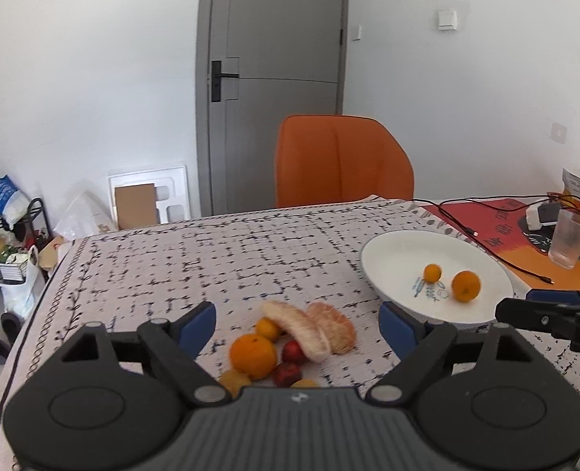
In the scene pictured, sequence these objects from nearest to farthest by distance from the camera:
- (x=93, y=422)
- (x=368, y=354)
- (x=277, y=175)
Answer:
(x=93, y=422) < (x=368, y=354) < (x=277, y=175)

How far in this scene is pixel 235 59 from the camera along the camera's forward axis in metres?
1.426

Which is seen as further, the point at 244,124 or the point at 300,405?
the point at 244,124

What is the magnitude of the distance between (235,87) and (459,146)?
1184mm

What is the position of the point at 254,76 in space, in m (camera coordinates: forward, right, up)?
(1.502, -0.205, 0.886)

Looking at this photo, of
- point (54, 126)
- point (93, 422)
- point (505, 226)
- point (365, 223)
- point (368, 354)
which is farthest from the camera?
point (54, 126)

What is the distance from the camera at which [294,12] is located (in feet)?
4.560

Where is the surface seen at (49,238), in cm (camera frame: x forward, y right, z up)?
(139.7, -147.0, -2.2)

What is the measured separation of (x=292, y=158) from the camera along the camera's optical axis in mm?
761

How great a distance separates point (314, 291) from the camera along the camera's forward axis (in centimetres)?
35.2

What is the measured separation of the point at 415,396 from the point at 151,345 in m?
0.073

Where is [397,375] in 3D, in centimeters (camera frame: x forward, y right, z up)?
(6.6, 2.6, -3.5)

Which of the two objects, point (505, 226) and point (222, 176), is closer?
point (505, 226)

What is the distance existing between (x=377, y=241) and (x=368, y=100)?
136.2 cm

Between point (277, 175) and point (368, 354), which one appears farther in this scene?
point (277, 175)

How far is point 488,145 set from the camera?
0.863m

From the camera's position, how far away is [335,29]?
1510mm

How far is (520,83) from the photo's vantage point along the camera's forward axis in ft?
2.177

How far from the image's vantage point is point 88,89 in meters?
1.216

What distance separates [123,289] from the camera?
337mm

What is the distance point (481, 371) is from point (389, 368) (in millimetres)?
217

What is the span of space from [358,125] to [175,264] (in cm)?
74.2

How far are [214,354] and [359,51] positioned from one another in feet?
5.679
